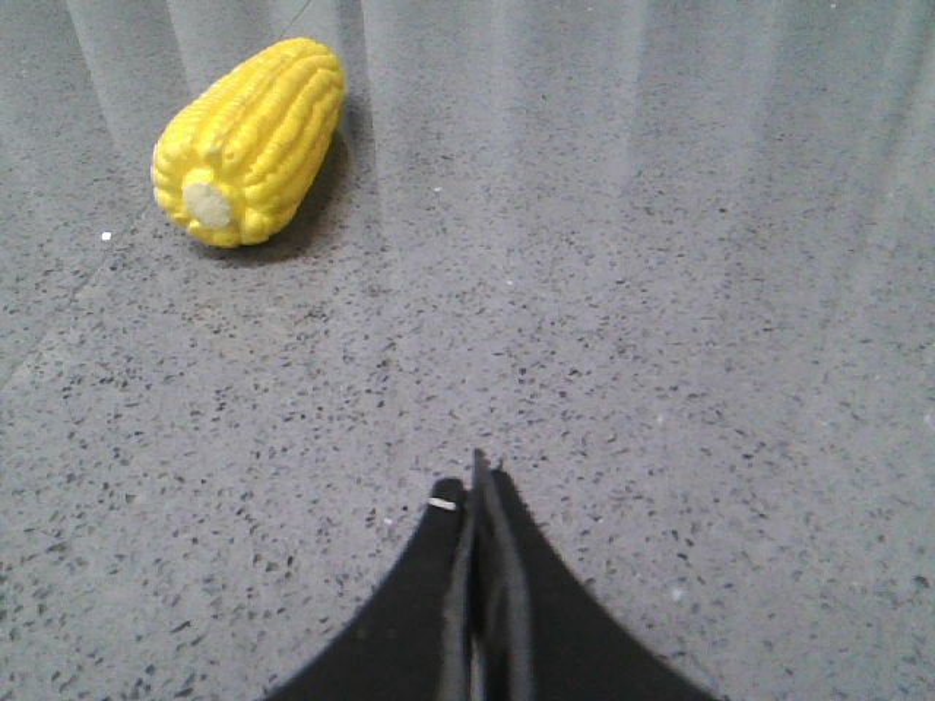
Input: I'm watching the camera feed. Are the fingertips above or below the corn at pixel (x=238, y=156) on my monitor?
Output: below
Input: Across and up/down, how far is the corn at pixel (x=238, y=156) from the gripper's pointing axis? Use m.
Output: 0.079 metres to the left, 0.041 metres up
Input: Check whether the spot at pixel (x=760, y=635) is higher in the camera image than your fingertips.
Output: no
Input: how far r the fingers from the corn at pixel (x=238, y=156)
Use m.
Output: 0.173 metres
